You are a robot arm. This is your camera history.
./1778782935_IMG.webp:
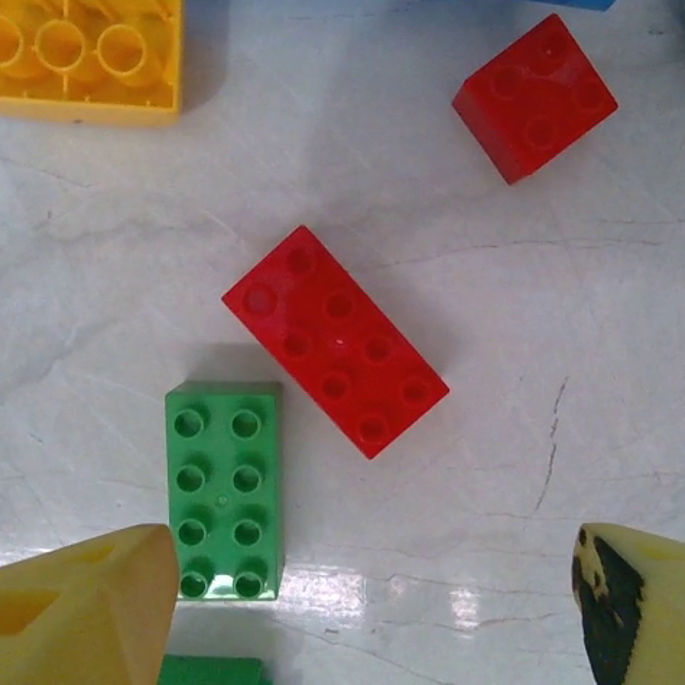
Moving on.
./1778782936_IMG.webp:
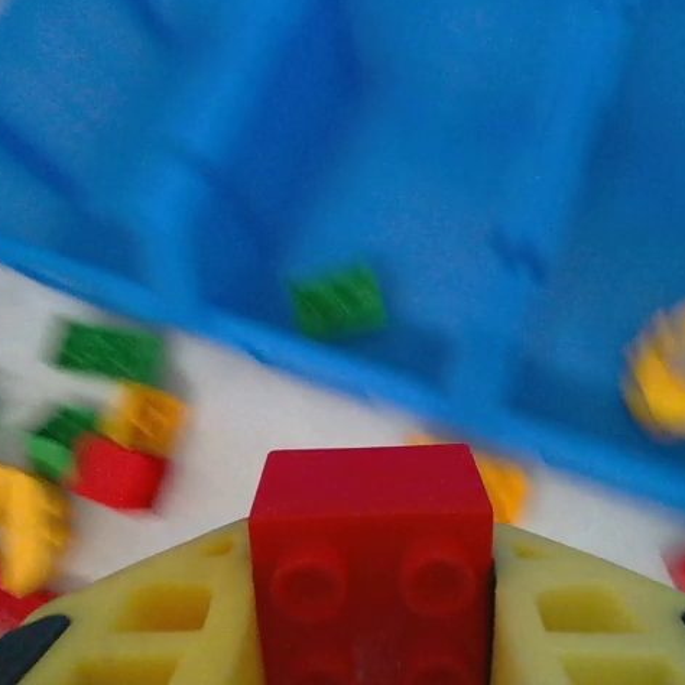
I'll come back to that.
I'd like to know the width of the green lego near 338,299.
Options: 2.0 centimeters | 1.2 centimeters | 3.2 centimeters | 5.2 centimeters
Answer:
5.2 centimeters
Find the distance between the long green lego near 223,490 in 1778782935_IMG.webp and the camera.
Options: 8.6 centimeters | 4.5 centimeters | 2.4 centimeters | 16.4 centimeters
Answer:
16.4 centimeters
